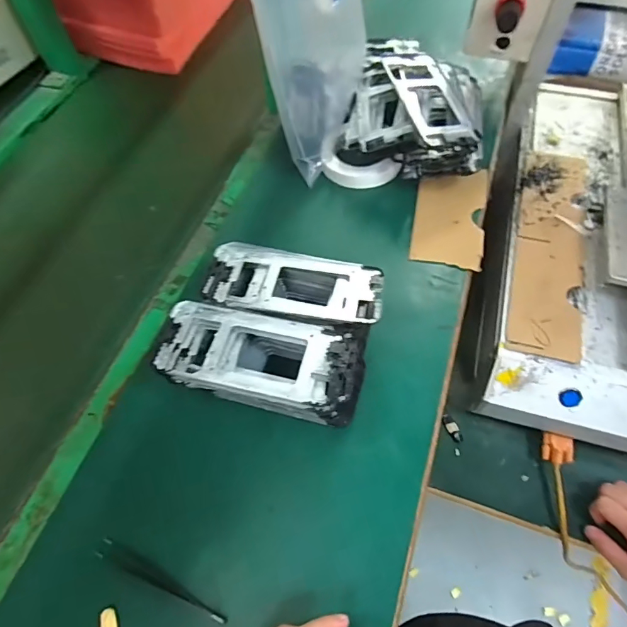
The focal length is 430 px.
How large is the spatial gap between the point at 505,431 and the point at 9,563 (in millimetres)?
543

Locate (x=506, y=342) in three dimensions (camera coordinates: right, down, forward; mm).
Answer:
(218, 34, 483)

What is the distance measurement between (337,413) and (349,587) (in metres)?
0.143

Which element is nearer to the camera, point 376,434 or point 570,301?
point 376,434

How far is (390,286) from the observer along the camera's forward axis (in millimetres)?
497

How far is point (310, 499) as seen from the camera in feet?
1.247

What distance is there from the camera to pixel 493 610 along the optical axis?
92.9 cm

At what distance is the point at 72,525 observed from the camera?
370 mm

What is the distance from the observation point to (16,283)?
555 mm

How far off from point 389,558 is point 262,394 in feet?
0.572

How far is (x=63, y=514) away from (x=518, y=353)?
479 millimetres

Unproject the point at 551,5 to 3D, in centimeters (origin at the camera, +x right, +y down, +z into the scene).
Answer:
(29.6, -38.1, 56.3)

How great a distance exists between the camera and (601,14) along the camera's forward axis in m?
1.044

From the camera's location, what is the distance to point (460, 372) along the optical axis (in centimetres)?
58.6

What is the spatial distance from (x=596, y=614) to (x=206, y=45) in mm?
1435

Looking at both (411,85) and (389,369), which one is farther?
(411,85)

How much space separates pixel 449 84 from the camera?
1.820ft

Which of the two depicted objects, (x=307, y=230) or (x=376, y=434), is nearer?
(x=376, y=434)

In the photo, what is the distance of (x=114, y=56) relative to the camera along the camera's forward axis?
0.793m

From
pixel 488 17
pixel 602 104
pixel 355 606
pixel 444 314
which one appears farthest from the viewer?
pixel 602 104

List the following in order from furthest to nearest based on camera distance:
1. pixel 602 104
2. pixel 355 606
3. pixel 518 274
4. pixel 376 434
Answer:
pixel 602 104 → pixel 518 274 → pixel 376 434 → pixel 355 606

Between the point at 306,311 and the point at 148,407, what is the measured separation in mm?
191

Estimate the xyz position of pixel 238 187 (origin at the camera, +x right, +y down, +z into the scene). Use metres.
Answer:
(-0.102, -0.169, 0.604)
